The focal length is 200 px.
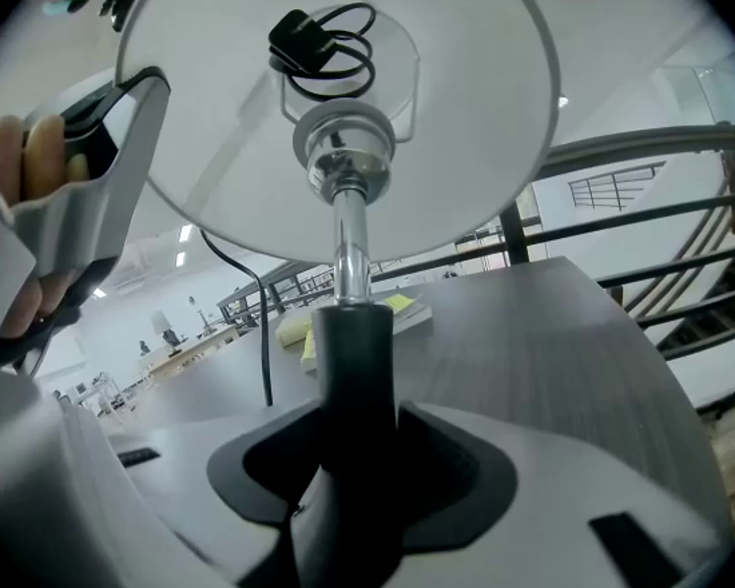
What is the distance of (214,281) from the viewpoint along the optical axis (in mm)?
3992

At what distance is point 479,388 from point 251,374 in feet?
1.470

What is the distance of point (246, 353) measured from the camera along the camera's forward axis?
584mm

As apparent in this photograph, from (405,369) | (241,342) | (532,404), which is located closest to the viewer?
(532,404)

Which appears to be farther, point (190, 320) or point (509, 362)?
point (190, 320)

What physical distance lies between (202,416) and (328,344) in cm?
42.0

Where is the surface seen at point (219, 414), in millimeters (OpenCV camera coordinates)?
(-264, 216, 280)

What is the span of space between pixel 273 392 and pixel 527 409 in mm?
354

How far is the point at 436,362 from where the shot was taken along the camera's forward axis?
0.241 meters

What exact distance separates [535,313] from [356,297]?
29.1 cm

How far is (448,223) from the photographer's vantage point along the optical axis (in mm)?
140

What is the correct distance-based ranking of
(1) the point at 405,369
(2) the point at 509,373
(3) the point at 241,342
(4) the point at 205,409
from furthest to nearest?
(3) the point at 241,342
(4) the point at 205,409
(1) the point at 405,369
(2) the point at 509,373

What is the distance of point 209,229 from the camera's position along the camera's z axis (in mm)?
125

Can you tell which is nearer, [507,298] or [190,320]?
[507,298]

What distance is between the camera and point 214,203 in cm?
11.8

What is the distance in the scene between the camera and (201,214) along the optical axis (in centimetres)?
11.7

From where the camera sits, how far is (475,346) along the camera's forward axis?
23.9 centimetres

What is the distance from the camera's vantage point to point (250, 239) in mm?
139

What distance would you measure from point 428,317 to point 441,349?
0.359 feet

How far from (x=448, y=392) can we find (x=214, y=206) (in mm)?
265

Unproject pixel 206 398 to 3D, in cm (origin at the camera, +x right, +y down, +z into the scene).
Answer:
(-36.5, 23.7, 35.3)

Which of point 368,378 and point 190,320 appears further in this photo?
point 190,320

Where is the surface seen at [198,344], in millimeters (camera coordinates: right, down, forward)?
(-1373, 405, 1331)
